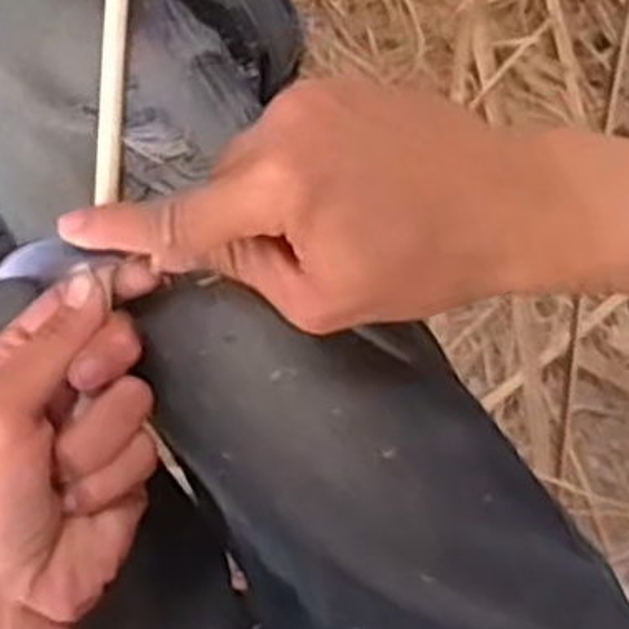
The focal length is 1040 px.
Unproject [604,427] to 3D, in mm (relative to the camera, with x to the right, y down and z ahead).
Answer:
(238, 90, 915)

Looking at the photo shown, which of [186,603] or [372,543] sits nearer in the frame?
[372,543]

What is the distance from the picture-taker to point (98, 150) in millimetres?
386

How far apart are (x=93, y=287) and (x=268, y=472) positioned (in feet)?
0.347

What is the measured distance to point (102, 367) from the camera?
1.259 feet

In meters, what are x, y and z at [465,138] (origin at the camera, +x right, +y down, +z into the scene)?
(0.052, -0.061, 0.365)

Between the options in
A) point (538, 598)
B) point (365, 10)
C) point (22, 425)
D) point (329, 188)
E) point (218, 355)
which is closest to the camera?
point (329, 188)

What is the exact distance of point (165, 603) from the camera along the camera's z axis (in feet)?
1.637

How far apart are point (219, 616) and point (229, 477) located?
11.6cm

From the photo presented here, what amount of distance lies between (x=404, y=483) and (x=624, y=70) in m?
0.619

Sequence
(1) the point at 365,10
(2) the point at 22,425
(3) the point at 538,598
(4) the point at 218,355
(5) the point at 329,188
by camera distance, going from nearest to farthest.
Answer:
(5) the point at 329,188 → (2) the point at 22,425 → (4) the point at 218,355 → (3) the point at 538,598 → (1) the point at 365,10

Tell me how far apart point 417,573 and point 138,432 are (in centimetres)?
13.8

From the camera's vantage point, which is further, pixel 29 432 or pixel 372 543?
pixel 372 543

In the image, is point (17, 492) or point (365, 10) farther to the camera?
point (365, 10)

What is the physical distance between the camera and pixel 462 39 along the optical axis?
0.895 metres

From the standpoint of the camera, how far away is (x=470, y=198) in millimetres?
345

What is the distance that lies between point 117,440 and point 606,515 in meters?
0.606

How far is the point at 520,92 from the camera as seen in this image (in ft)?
2.953

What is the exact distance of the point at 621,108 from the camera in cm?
90.4

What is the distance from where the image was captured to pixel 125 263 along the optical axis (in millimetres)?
388

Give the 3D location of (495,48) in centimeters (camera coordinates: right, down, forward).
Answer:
(15.7, -23.1, 91.1)

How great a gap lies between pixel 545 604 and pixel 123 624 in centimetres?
18.0

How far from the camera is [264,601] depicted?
53.1 centimetres
